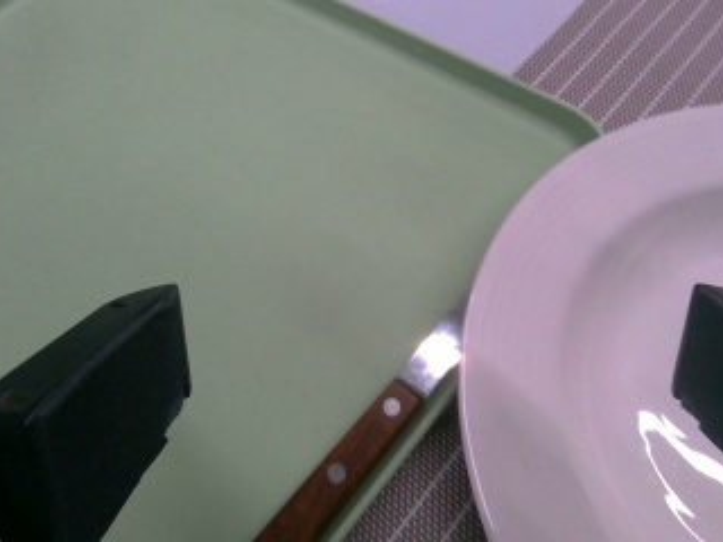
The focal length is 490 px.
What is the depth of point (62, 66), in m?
0.28
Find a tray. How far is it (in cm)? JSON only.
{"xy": [251, 152], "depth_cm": 23.8}
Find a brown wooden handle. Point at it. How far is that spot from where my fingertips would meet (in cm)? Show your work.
Where the fingertips would meet: at (422, 299), depth ~ 11.2 cm
Brown wooden handle: at (301, 520), depth ~ 15.3 cm
Forward = object depth - fingertip depth = 15.3 - 11.2 = 4.1 cm
Right of the fingertips ~ -3.4 cm
Down from the fingertips ~ 7.2 cm
Total distance = sqrt(forward**2 + right**2 + down**2) = sqrt(4.1**2 + (-3.4)**2 + 7.2**2) = 9.0 cm
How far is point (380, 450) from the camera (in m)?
0.16
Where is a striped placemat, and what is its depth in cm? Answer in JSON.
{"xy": [642, 59], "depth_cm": 24.0}
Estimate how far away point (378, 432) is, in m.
0.16
